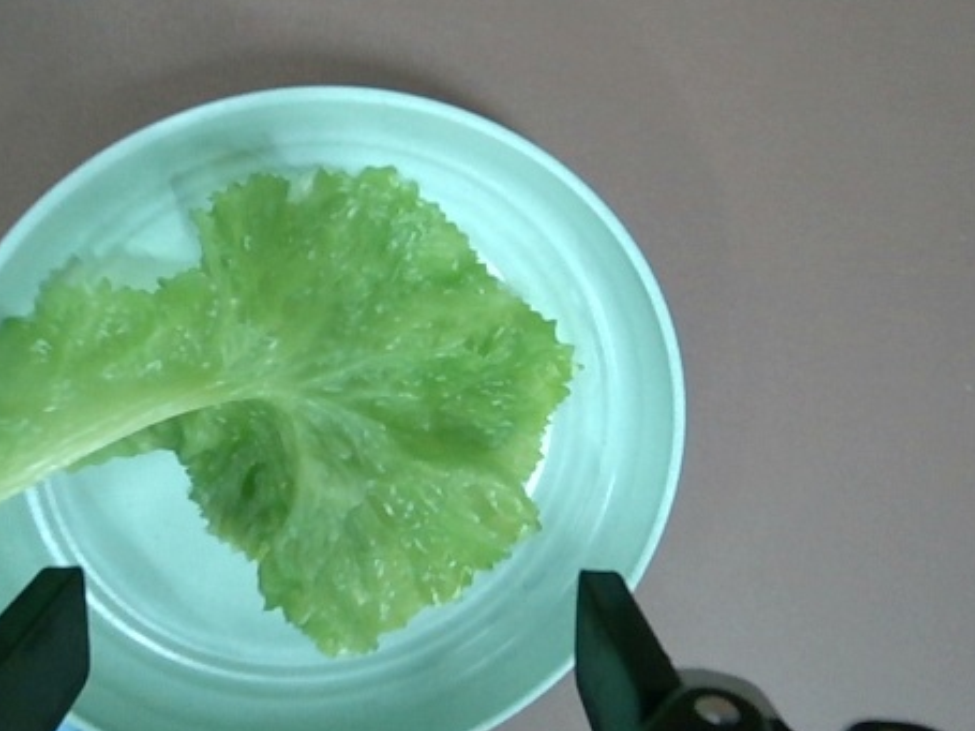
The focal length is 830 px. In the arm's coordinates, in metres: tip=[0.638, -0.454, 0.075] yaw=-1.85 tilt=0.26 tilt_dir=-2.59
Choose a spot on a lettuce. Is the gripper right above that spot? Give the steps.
Lettuce: pixel (350, 389)
Where the gripper would land: (303, 487)
Gap right in the image ≈ 0.014 m
Gap up in the image ≈ 0.024 m
Image right, in the arm's axes = (cos(yaw), sin(yaw)) = (cos(-1.85), sin(-1.85)) = (-0.276, -0.961)
Image up, in the arm's axes = (-sin(yaw), cos(yaw)) = (0.961, -0.276)
Move = gap right × image right + gap up × image up = 0.014 × (-0.276, -0.961) + 0.024 × (0.961, -0.276) = (0.019, -0.020) m
New position = tip + move = (0.638, -0.454) + (0.019, -0.020) = (0.657, -0.474) m
Distance to move = √(0.019² + (-0.020)²) = 0.028 m
Lined up (within 0.02 m)? 0.028 ≥ 0.02, so no
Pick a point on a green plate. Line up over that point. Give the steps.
Green plate: pixel (208, 689)
Where the gripper would land: (303, 487)
Gap right in the image ≈ -0.030 m
Gap up in the image ≈ -0.067 m
Image right, in the arm's axes = (cos(yaw), sin(yaw)) = (cos(-1.85), sin(-1.85)) = (-0.276, -0.961)
Image up, in the arm's axes = (-sin(yaw), cos(yaw)) = (0.961, -0.276)
Move = gap right × image right + gap up × image up = -0.030 × (-0.276, -0.961) + (-0.067) × (0.961, -0.276) = (-0.056, 0.047) m
New position = tip + move = (0.638, -0.454) + (-0.056, 0.047) = (0.582, -0.407) m
Distance to move = √((-0.056)² + 0.047²) = 0.073 m
Lined up to begin with (within 0.02 m)? 0.073 ≥ 0.02, so no
